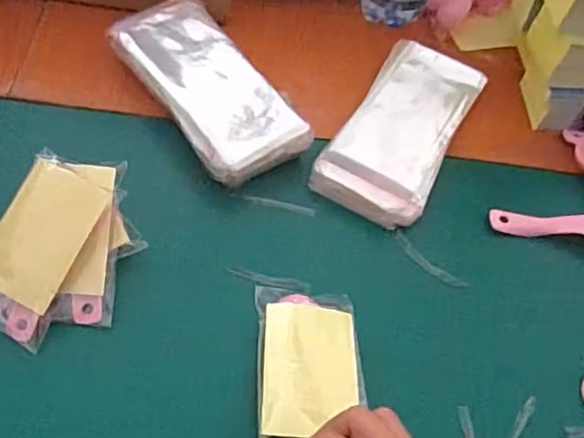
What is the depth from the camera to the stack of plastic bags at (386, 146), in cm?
51.4
